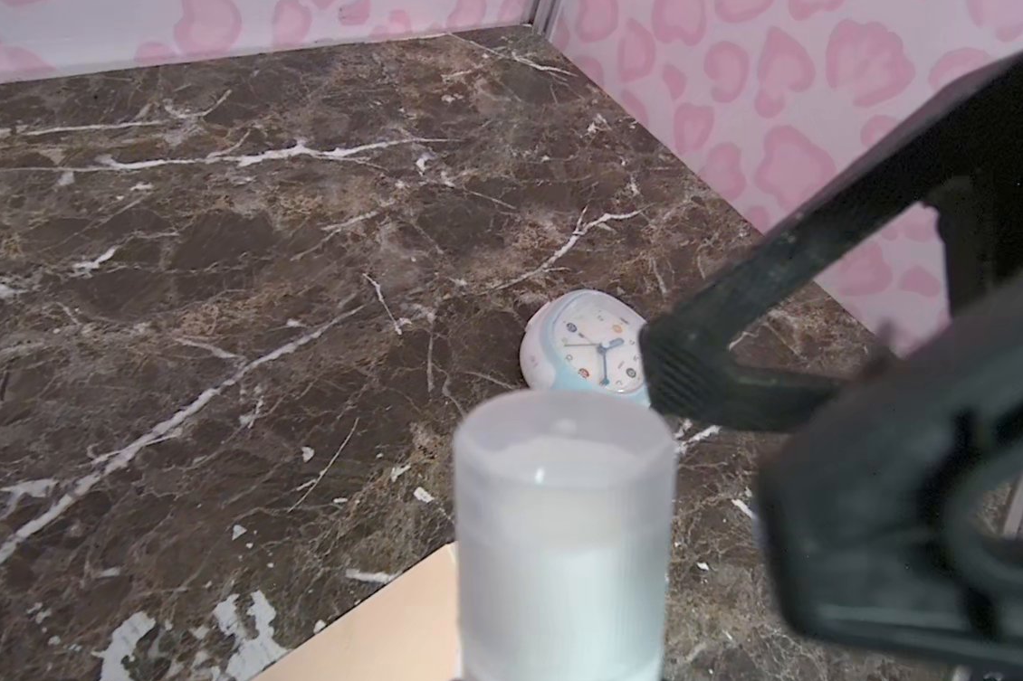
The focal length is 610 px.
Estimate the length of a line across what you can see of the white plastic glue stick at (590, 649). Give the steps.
Physical size ≈ 2.3 cm
Edges: (462, 649), (662, 649)
Apparent size = 662 − 462 = 200 px
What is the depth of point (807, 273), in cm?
10.0
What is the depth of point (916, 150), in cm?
9.9
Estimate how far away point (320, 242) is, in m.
0.436
